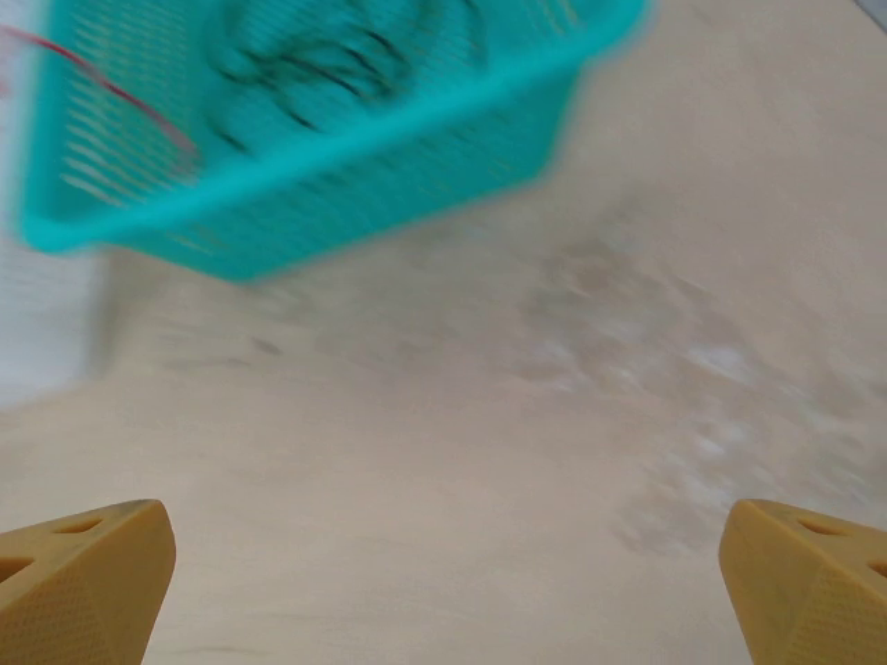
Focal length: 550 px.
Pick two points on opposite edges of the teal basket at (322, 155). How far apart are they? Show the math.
Actual size ≈ 23.0 cm
Opposite edges: (31, 140), (553, 140)
Apparent size = 553 − 31 = 522 px
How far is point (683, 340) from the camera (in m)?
0.244
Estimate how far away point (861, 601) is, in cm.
6.4
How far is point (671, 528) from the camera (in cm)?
21.5
